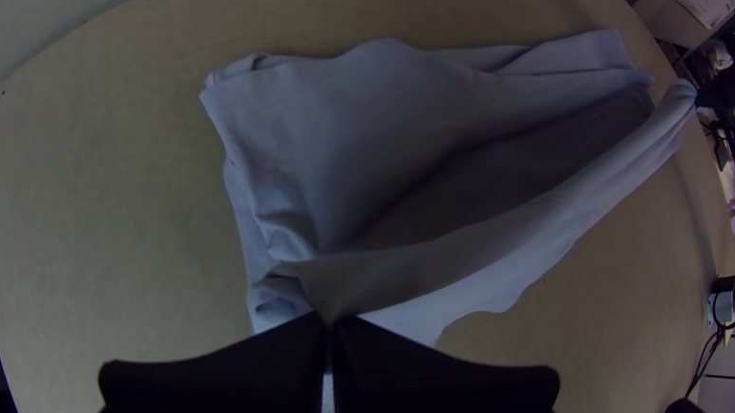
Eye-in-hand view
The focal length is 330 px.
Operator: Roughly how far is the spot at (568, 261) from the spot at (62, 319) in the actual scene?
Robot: Straight line: 435 mm.
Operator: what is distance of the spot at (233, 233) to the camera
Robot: Depth: 211 mm.
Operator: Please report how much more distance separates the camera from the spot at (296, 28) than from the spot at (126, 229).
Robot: About 73 mm.
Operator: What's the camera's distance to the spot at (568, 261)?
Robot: Depth: 255 mm.
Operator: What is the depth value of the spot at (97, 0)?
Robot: 231 mm or so.
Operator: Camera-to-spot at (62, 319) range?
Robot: It's about 167 mm away.
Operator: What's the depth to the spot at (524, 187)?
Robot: 246 mm.
